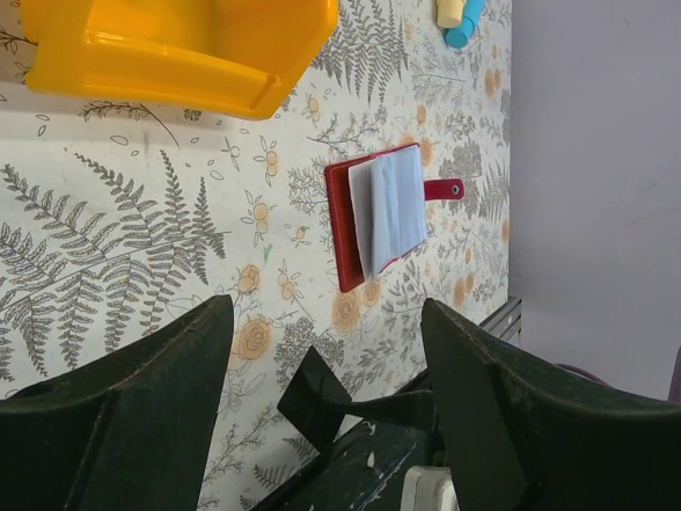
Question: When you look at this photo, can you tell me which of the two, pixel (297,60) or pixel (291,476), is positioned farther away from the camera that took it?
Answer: Pixel (291,476)

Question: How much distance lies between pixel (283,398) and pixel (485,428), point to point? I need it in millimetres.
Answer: 252 millimetres

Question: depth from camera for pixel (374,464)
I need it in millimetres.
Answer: 446 millimetres

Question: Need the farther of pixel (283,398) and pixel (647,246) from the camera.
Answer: Pixel (647,246)

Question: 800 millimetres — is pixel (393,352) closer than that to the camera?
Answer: Yes

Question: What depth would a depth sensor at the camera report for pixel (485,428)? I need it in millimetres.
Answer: 89 millimetres

